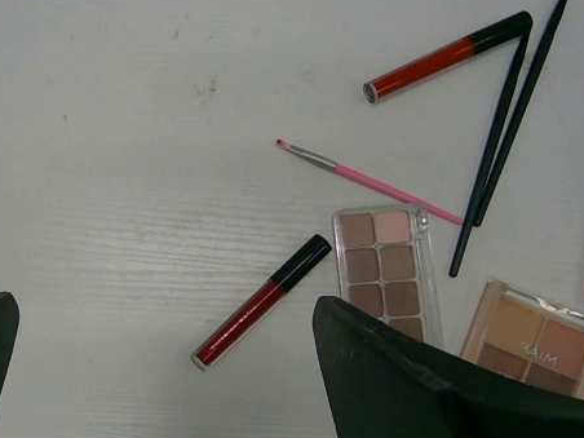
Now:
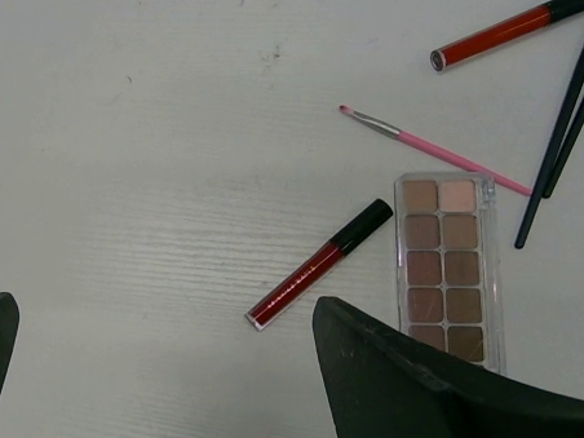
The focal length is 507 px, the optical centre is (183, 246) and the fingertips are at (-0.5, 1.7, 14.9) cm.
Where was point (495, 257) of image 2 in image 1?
[432, 286]
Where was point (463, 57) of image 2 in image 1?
[393, 89]
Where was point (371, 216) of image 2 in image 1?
[310, 251]
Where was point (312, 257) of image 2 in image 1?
[254, 295]
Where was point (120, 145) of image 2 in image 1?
[59, 186]
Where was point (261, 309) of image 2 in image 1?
[206, 349]
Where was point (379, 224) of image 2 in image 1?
[318, 259]
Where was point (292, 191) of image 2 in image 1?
[233, 228]
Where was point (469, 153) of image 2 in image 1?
[403, 184]
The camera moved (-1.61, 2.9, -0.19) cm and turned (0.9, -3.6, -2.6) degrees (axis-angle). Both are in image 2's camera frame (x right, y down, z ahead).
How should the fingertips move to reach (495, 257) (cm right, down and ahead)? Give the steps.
Same point in image 1: (432, 286)
Lens distortion: small
Without the rotation = (432, 286) rotated by (-0.9, 3.6, 2.6) degrees = (471, 308)
Parallax in y = 308 - 257 = 51 px
Pixels from centre = 308 - 246 = 62 px
Depth = (focal length · move down - pixels from centre · move ahead) / parallax = (507 · 2.9 - 62 · (-0.19)) / 51 = (1470.3 - (-11.78)) / 51 = 1482.08 / 51 = 29.1 cm
Right of the camera ≈ 18.2 cm
Down from the camera ≈ 0.6 cm
From the fingertips = (right, down, depth) - fingertips = (18.2, 0.6, 29.1) - (-0.5, 1.7, 14.9) = (18.7, -1.1, 14.2) cm
Between the fingers? no
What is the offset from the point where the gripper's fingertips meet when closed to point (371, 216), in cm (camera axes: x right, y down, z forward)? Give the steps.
Same point in image 1: (310, 251)
Lens distortion: small
Without the rotation = (310, 251) rotated by (-0.9, 3.6, 2.6) degrees = (344, 266)
Parallax in y = 266 - 216 = 50 px
Pixels from centre = 266 - 246 = 20 px
Depth = (focal length · move down - pixels from centre · move ahead) / parallax = (507 · 2.9 - 20 · (-0.19)) / 50 = (1470.3 - (-3.8)) / 50 = 1474.1 / 50 = 29.5 cm
Right of the camera = (x - centre x) · depth / focal length = (371 - 183) · 29.5 / 507 = 10.9 cm
Down from the camera = (y - centre y) · depth / focal length = (216 - 246) · 29.5 / 507 = -1.7 cm
From the fingertips = (right, down, depth) - fingertips = (10.9, -1.7, 29.5) - (-0.5, 1.7, 14.9) = (11.4, -3.4, 14.6) cm
Between the fingers? no
